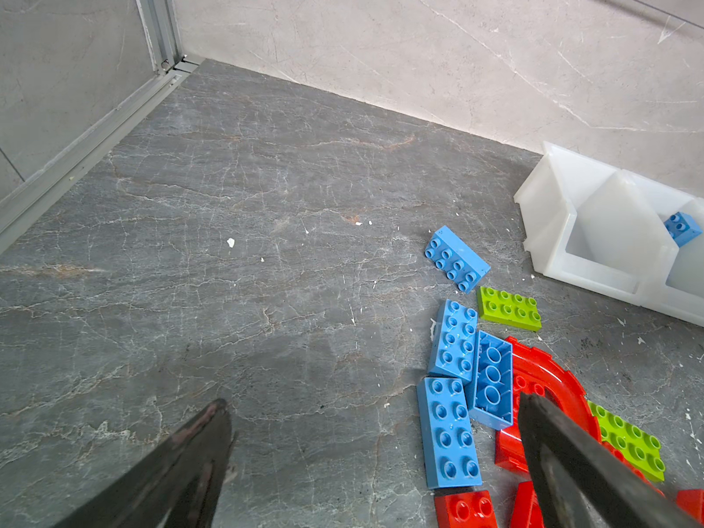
<question>How far is the spot at (x=509, y=299) away from the spot at (x=700, y=429)?
(1) 8.3 inches
(2) 16.4 inches</question>
<answer>(1) 8.3 inches</answer>
<question>Between the spot at (x=379, y=470) and the spot at (x=560, y=105), what's the distance?
(1) 40.6 inches
(2) 23.8 inches
(3) 14.0 inches
(4) 8.2 inches</question>
<answer>(2) 23.8 inches</answer>
<question>Say the depth of the spot at (x=700, y=429).
(1) 10.3 inches
(2) 36.9 inches
(3) 15.7 inches
(4) 24.1 inches</question>
<answer>(1) 10.3 inches</answer>
<question>Camera distance of the spot at (x=509, y=299)?
(1) 11.7 inches
(2) 18.0 inches</question>
<answer>(1) 11.7 inches</answer>
<question>The spot at (x=591, y=350) or the spot at (x=560, y=105): which one is nearer the camera?
(1) the spot at (x=591, y=350)
(2) the spot at (x=560, y=105)</question>
<answer>(1) the spot at (x=591, y=350)</answer>
